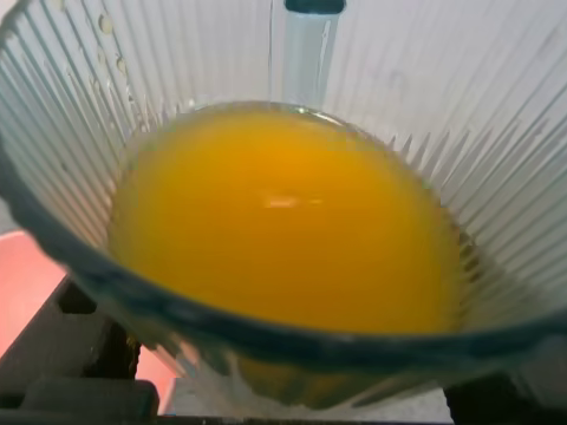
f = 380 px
From the viewpoint of this photo, pixel (26, 309) is 237 millimetres away.
Looking through the camera, pixel (62, 404) is about 57 millimetres away.
Comparing how far pixel (57, 365) and pixel (14, 252) are from the camera, the nearer is pixel (57, 365).
Pixel (62, 404) lies at a distance from pixel (14, 252) of about 207 millimetres.
A string stretched from pixel (26, 309) to pixel (57, 365) would measure 218 millimetres.
